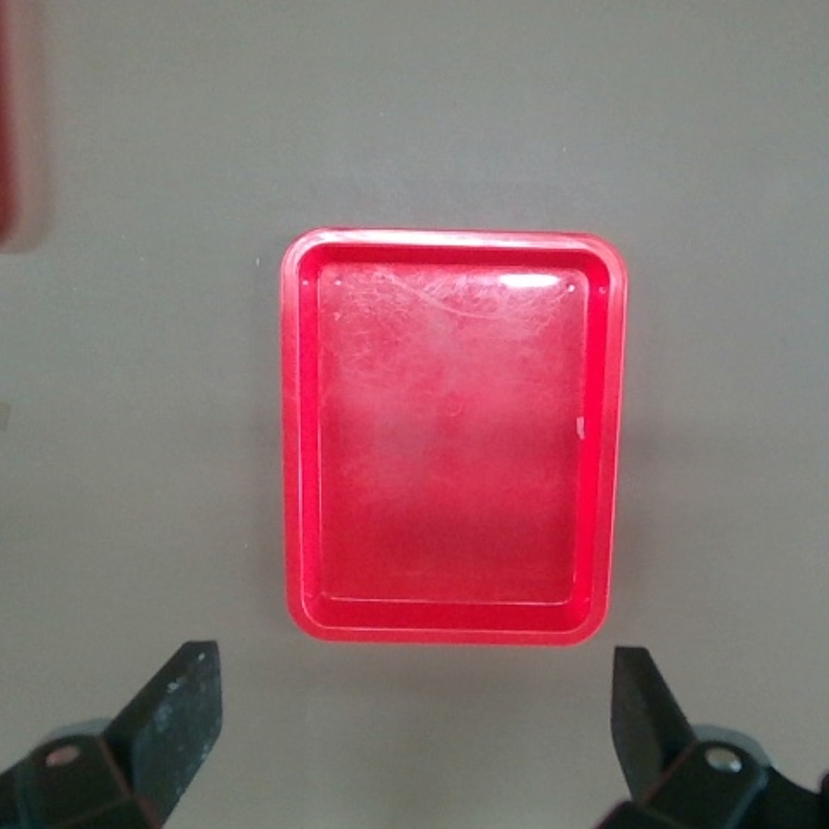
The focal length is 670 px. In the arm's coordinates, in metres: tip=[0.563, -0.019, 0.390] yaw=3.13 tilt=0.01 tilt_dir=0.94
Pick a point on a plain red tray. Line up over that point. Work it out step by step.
Plain red tray: pixel (453, 358)
Where the gripper would land: (452, 430)
Error right in the picture: about 0.001 m
Error up in the picture: about 0.060 m
Picture right, in the arm's axes = (cos(yaw), sin(yaw)) = (cos(3.13), sin(3.13)) = (-1.000, 0.012)
Picture up, in the arm's axes = (-sin(yaw), cos(yaw)) = (-0.012, -1.000)
Move = error right * picture right + error up * picture up = 0.001 * (-1.000, 0.012) + 0.060 * (-0.012, -1.000) = (-0.002, -0.060) m
New position = tip + move = (0.563, -0.019) + (-0.002, -0.060) = (0.561, -0.079) m
Distance to move = sqrt((-0.002)^2 + (-0.060)^2) = 0.060 m
Already lined up (within 0.02 m)? 0.060 >= 0.02, so no
